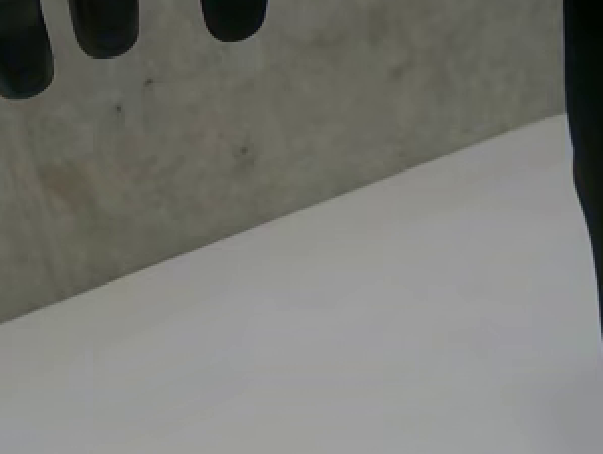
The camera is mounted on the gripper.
Compute the depth of point x=503, y=103 in camera coordinates.
Answer:
97.3 cm.
Quick check: how far is point x=224, y=176 from point x=67, y=311?
Answer:
~21.0 cm
For this image, determine the depth of point x=150, y=404.
Answer:
Somewhere near 52.9 cm.
Check whether point x=224, y=176 lies at a greater depth than point x=156, y=321. (Y/N)
Answer:
Y
Could you estimate how far point x=525, y=309 is from the camera?
Answer:
Its depth is about 55.3 cm.
